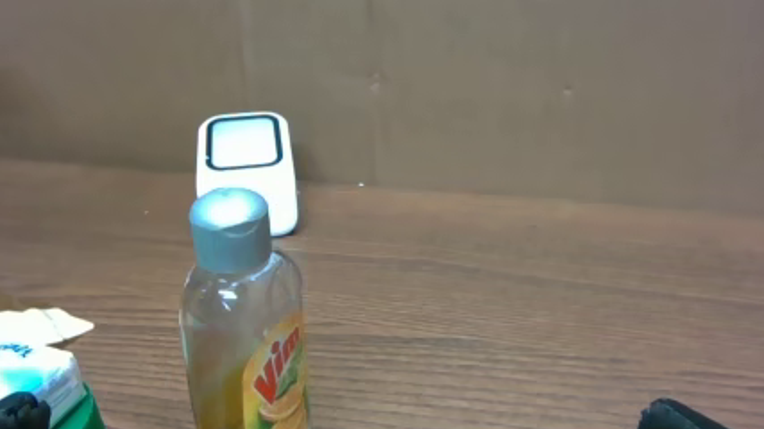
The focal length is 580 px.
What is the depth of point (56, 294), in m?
0.47
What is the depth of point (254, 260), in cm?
23.2
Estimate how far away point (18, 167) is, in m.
0.75
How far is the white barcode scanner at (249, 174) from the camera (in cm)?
53.2
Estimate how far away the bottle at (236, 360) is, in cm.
24.4
